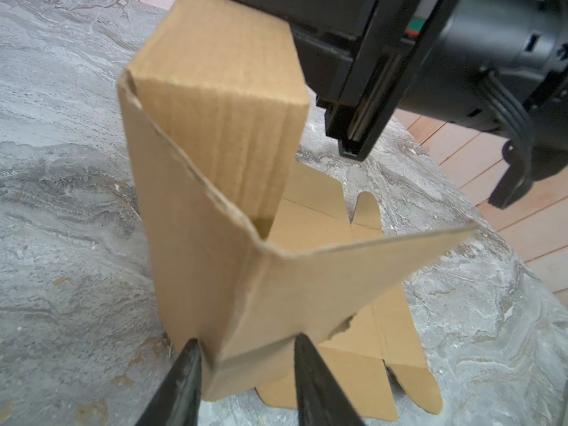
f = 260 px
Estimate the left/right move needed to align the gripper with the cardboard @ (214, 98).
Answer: 0.7 centimeters to the left
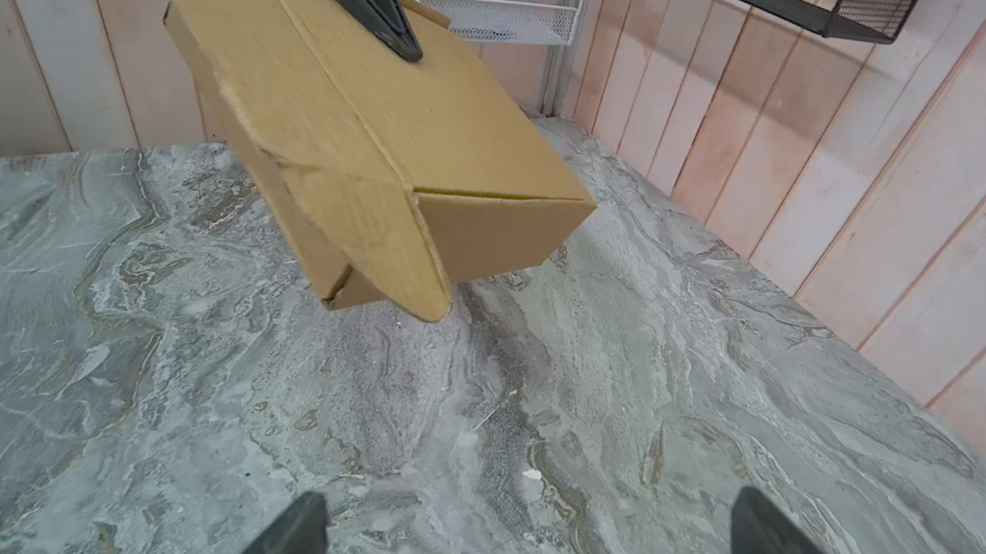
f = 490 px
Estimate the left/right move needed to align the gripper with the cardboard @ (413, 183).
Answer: 3.5 centimeters to the left
